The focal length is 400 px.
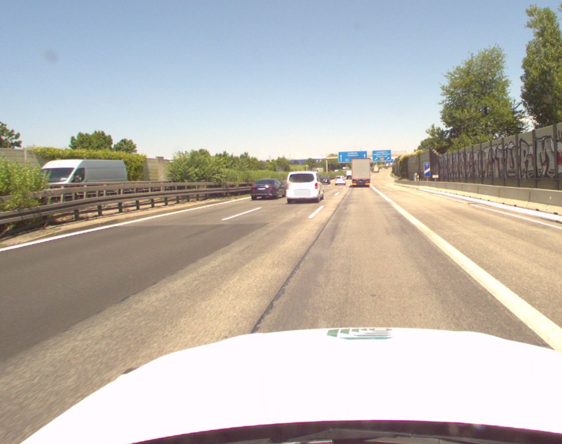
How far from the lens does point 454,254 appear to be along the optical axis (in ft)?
24.1

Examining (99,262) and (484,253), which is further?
(99,262)

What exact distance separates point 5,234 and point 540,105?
3912cm

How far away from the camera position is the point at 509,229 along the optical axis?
33.8 ft

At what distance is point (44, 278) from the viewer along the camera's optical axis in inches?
305

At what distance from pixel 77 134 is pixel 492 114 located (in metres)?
51.6

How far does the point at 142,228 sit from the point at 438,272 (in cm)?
1085

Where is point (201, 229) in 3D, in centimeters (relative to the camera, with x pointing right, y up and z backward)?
(-237, -16, -1355)

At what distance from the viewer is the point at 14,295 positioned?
666 centimetres

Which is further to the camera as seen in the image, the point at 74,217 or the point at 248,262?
the point at 74,217

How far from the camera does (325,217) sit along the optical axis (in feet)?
49.6

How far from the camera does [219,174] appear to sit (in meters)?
29.0

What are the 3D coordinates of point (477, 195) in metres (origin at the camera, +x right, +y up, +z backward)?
(11.18, 1.45, -21.25)

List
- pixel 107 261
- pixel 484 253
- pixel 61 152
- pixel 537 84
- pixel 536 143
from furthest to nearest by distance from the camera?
pixel 61 152
pixel 537 84
pixel 536 143
pixel 107 261
pixel 484 253

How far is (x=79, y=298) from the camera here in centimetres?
615

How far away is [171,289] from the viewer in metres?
6.29

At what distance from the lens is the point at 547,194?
42.6 feet

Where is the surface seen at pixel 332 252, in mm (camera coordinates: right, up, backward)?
(1125, -598, -8297)

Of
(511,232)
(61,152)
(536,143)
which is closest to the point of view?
(511,232)

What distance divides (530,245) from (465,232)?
223 centimetres

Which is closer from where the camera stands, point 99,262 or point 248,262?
point 248,262

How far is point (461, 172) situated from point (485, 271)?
26.2 metres

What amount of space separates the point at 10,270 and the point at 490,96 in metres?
41.6
